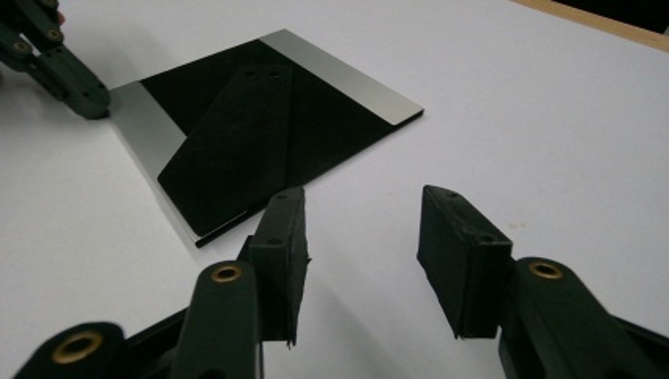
Which is the closer of the two, the surface at [614, 131] or the surface at [128, 253]?
the surface at [128, 253]
Guess how far the surface at [33, 71] is from the lens. Report lengths in mm.
209 millimetres
depth of the surface at [377, 277]
Report lengths in mm.
150 millimetres
Give me the direct distance from the surface at [436, 209] to the surface at [33, 71]. Report lengths in mm.
254 millimetres
Given the surface at [436, 209] and the surface at [325, 46], return the one closer to the camera.
the surface at [436, 209]
Please determine how far apart the surface at [128, 253] and the surface at [377, 277] are. Report lengths in mm.
115 millimetres
What's the length of the vector from the surface at [614, 131] to the surface at [325, 46] (mm)?
217 millimetres
Give the depth of the surface at [114, 161] relative to the camera. Report lengths in mm.
197 millimetres
